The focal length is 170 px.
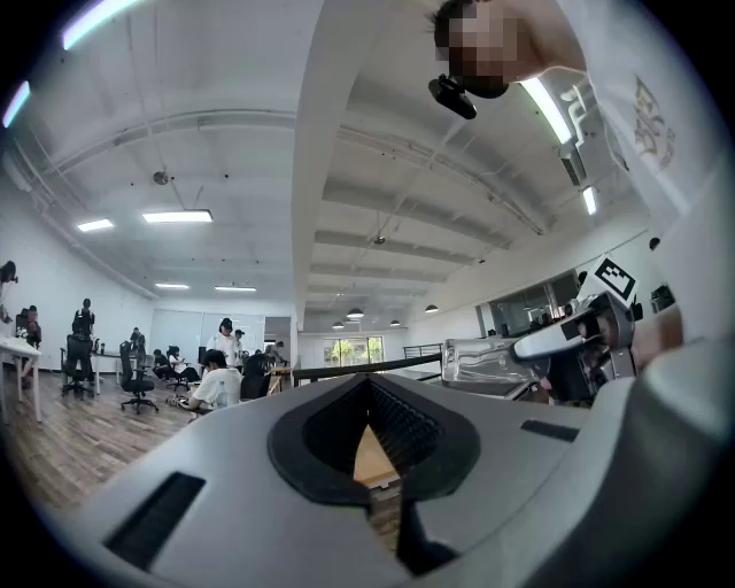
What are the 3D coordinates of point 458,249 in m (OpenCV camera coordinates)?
(2.964, -1.318, 5.037)

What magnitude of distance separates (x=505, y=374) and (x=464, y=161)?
9.737 feet

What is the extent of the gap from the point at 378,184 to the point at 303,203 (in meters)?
1.993

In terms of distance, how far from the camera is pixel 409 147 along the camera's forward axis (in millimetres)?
1774

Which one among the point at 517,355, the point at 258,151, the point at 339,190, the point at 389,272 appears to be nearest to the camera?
the point at 517,355

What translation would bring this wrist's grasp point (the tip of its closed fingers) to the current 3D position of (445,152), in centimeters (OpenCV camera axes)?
(106.5, -192.9, 173.3)

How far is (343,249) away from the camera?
14.816 ft

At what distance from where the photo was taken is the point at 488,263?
5192mm

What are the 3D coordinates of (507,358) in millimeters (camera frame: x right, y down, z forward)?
(163, 78, 160)

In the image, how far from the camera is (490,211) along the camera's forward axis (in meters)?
3.262

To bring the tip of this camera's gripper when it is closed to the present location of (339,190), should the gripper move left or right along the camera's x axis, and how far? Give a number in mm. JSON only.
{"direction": "left", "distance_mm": 447}

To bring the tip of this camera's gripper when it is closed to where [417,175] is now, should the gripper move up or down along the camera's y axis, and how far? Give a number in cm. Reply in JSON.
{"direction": "up", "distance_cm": 188.1}

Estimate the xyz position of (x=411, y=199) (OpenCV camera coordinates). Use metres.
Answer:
(0.874, -1.736, 2.986)

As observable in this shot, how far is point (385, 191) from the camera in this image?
2.769m

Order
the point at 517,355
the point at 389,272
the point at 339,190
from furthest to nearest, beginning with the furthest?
1. the point at 389,272
2. the point at 339,190
3. the point at 517,355

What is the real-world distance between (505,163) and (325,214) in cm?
332.9

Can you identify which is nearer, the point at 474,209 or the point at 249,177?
the point at 249,177

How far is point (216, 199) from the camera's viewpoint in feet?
7.513

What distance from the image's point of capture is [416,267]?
5934mm

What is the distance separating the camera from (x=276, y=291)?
5605 mm

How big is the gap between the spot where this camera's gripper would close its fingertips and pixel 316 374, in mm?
1428

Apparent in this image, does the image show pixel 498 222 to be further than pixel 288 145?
Yes

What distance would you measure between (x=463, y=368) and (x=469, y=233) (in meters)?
4.653

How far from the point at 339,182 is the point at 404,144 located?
1189 mm

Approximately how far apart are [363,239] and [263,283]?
3.811 m

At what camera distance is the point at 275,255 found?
14.024 ft

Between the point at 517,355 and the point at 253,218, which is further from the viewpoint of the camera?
the point at 253,218
